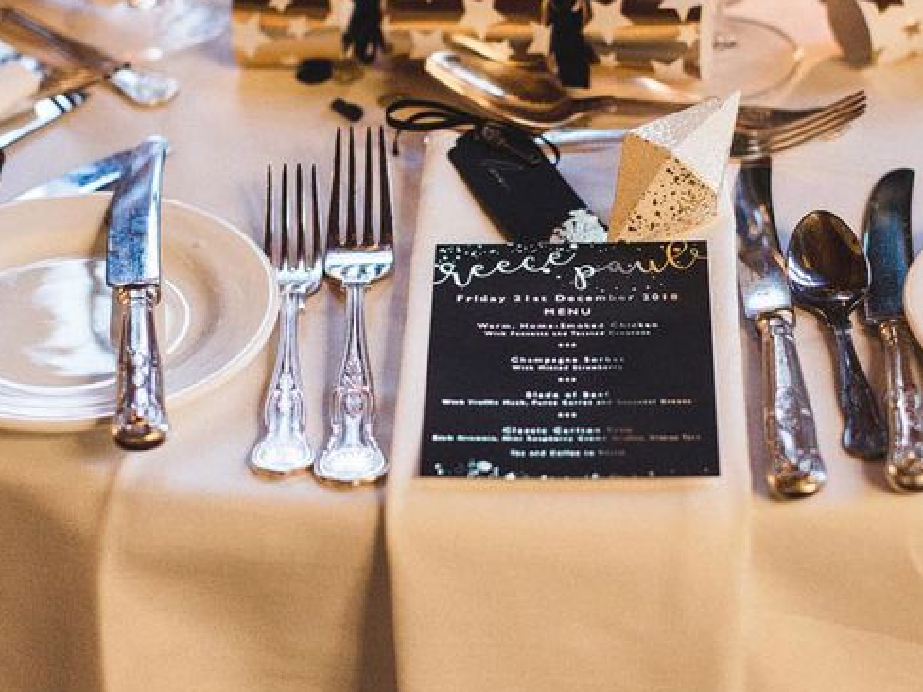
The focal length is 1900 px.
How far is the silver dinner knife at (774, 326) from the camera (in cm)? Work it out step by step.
Edges: (740, 162), (800, 499)
Real size across the view ~ 19.7 cm
Size in pixels = sqrt((800 - 740)**2 + (499 - 162)**2) = 342 px
Distance from the camera = focal length * real size / size in pixels = 1900 * 19.7 / 342 = 109.4 cm
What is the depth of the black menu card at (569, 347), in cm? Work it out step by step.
Edges: (427, 362), (714, 362)
Real size across the view ~ 16.2 cm
Size in pixels = 714 - 427 = 287 px
Distance from the camera = focal length * real size / size in pixels = 1900 * 16.2 / 287 = 107.2 cm
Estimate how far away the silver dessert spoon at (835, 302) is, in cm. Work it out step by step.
Edges: (817, 211), (860, 460)
Real size across the view ~ 15.3 cm
Size in pixels = sqrt((860 - 817)**2 + (460 - 211)**2) = 253 px
Distance from the camera = focal length * real size / size in pixels = 1900 * 15.3 / 253 = 114.9 cm
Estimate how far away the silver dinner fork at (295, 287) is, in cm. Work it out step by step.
Edges: (297, 164), (281, 478)
Real size across the view ~ 18.6 cm
Size in pixels = sqrt((297 - 281)**2 + (478 - 164)**2) = 314 px
Distance from the camera = focal length * real size / size in pixels = 1900 * 18.6 / 314 = 112.5 cm
